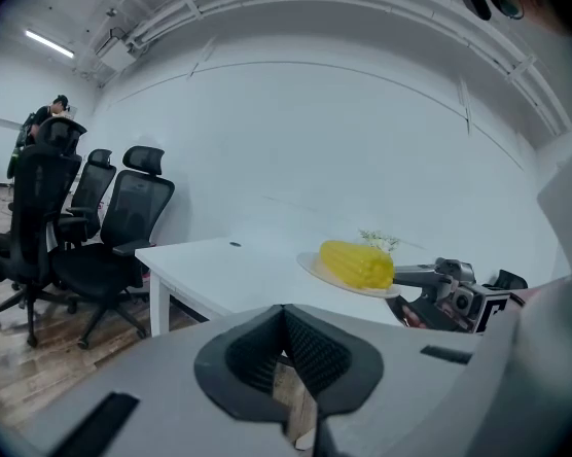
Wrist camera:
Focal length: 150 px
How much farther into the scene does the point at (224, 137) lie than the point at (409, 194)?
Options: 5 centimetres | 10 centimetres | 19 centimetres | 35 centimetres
19 centimetres
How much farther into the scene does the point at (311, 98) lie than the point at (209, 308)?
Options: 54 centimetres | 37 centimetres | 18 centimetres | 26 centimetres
54 centimetres
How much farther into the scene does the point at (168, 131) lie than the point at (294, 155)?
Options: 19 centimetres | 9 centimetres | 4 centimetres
19 centimetres
